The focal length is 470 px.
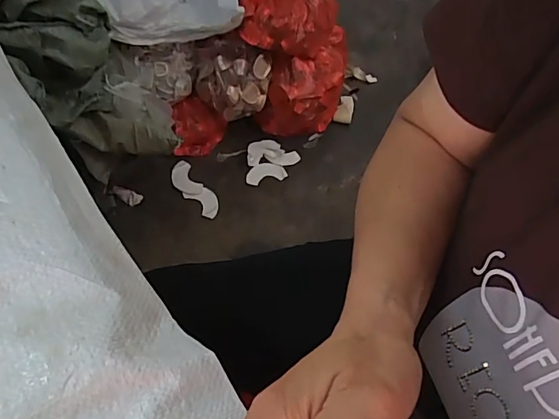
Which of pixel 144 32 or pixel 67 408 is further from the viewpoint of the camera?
pixel 144 32

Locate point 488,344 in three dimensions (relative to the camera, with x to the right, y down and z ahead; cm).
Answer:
(11.0, 7.1, 24.0)

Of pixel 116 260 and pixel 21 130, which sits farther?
pixel 21 130

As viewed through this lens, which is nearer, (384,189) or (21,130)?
(384,189)

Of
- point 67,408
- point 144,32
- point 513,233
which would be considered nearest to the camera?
point 513,233

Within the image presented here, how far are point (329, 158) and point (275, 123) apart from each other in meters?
0.17

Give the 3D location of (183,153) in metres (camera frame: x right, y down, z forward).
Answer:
(-0.257, -0.147, 1.258)

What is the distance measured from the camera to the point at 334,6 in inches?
50.19

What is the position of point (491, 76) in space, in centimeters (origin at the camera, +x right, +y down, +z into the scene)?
(11.3, -7.0, 25.5)

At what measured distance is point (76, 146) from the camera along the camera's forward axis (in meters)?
0.94

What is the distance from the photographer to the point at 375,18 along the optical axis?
64.42 inches

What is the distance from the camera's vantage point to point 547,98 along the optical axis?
0.22 m

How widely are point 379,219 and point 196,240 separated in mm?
877

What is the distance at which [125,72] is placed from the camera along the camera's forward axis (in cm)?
104.6

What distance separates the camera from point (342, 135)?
1348mm

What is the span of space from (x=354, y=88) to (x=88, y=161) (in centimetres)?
83.9

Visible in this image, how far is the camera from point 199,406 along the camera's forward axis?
0.27 metres

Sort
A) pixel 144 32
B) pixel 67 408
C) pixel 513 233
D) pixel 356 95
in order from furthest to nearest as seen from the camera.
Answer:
pixel 356 95
pixel 144 32
pixel 67 408
pixel 513 233

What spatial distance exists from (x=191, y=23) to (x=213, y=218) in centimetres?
44.0

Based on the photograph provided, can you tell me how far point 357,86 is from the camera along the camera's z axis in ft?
4.83

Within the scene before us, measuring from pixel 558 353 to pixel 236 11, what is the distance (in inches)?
38.80

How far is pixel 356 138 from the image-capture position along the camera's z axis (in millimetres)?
1352

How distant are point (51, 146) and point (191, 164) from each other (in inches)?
33.69
